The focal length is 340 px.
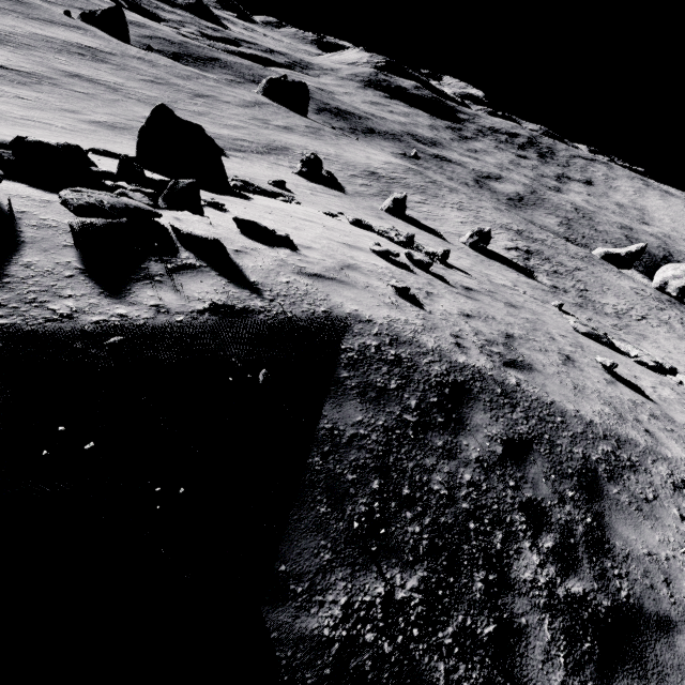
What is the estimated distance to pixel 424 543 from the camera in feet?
10.8

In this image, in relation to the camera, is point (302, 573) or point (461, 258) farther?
point (461, 258)

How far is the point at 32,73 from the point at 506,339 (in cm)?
5930

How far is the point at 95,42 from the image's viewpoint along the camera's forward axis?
67.4 meters

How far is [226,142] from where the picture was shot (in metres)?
41.2

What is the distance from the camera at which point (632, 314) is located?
3300 cm

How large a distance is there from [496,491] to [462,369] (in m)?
1.90

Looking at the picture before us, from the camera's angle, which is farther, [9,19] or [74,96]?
[9,19]

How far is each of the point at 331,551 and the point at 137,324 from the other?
279 centimetres

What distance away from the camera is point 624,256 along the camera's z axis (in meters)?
61.4

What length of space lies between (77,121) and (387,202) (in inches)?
1139

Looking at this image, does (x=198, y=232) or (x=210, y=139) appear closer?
(x=198, y=232)

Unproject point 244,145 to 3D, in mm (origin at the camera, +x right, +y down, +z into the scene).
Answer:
(-12251, -24702, 42844)

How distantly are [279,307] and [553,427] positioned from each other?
4506 mm

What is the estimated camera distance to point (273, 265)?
578 cm

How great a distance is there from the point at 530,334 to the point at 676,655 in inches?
283

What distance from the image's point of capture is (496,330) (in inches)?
321

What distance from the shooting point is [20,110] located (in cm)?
2811

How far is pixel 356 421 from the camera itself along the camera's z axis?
396 cm

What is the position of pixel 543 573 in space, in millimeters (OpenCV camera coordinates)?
(2024, 2327, 3455)

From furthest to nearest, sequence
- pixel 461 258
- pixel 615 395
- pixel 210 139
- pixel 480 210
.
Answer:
pixel 480 210 → pixel 461 258 → pixel 210 139 → pixel 615 395

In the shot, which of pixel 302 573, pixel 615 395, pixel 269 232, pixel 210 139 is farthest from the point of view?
pixel 210 139

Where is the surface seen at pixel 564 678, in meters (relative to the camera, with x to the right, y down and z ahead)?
(1.81, 2.74, 2.80)
